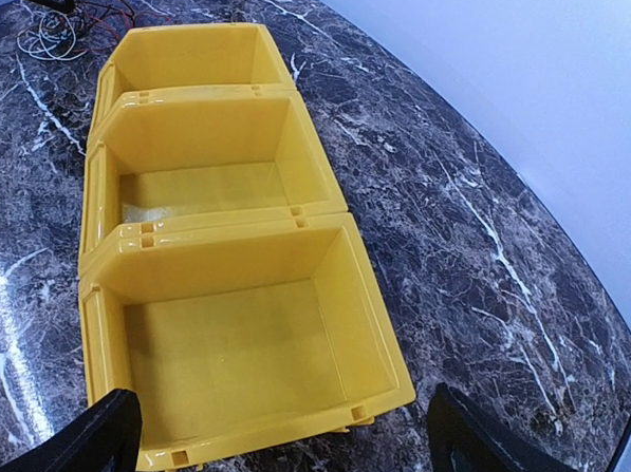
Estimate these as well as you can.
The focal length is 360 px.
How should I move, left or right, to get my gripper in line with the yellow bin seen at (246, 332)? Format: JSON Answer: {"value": "left"}
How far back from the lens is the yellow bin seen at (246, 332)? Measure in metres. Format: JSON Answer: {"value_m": 0.25}
